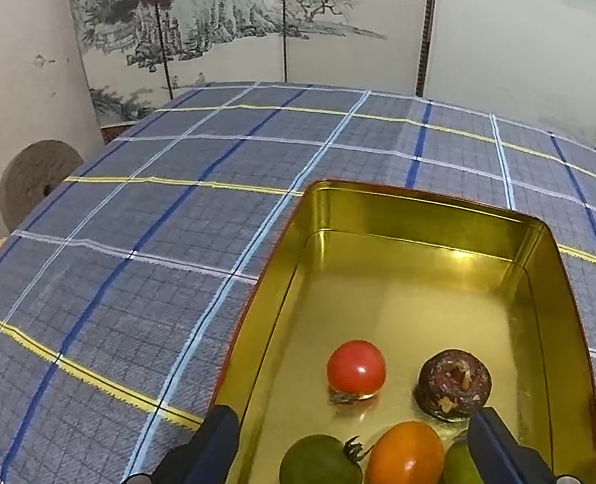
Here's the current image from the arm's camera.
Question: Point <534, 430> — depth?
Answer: About 15.0 cm

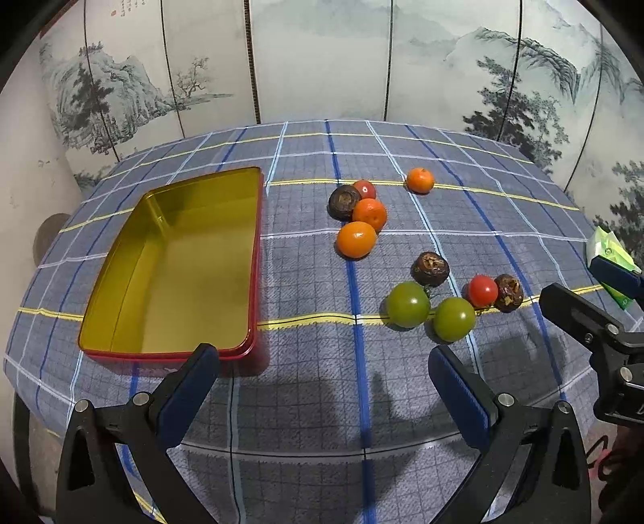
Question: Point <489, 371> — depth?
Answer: About 16.5 cm

